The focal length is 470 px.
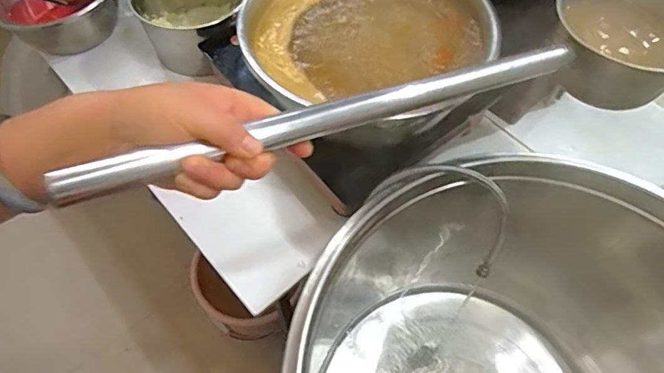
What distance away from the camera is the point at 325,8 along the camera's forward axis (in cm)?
72.6

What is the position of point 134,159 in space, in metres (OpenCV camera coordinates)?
(-0.126, -0.017, 0.300)

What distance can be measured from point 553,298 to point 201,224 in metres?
0.767

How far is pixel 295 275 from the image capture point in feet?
2.296

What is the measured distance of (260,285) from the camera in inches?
27.37

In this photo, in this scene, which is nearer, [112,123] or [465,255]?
[112,123]

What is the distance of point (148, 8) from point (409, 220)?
2.223 ft

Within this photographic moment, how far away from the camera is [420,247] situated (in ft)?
3.289

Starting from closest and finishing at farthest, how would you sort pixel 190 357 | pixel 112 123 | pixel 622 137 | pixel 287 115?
pixel 112 123
pixel 287 115
pixel 622 137
pixel 190 357

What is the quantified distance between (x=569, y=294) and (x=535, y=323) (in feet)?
0.329

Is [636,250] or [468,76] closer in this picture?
[468,76]

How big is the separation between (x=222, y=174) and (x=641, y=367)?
0.991m

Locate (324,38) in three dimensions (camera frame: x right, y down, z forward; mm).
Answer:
(-11, -218, 694)

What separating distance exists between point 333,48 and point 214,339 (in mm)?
1272

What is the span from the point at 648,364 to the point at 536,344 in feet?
0.672

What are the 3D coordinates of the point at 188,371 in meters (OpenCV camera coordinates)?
(-0.478, 0.615, 1.569)

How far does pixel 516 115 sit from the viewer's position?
2.826 feet

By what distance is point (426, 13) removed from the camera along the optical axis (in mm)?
719

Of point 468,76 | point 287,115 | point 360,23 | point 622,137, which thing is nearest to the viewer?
point 287,115

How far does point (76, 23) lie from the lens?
2.905 ft

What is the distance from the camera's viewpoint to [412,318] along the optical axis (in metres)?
1.145

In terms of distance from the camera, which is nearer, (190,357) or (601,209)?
(601,209)

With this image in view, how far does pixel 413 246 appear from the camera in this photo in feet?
3.285
